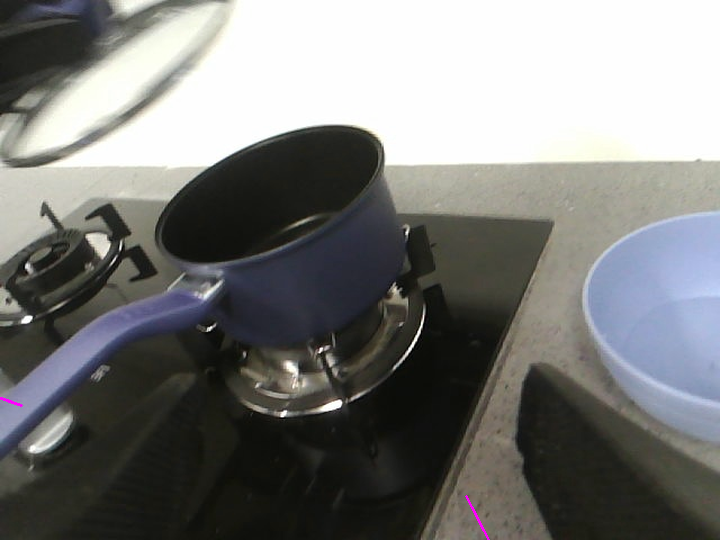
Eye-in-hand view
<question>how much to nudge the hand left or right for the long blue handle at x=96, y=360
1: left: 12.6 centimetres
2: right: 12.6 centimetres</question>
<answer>1: left: 12.6 centimetres</answer>
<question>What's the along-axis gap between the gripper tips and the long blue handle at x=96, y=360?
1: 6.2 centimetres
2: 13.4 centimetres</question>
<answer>2: 13.4 centimetres</answer>
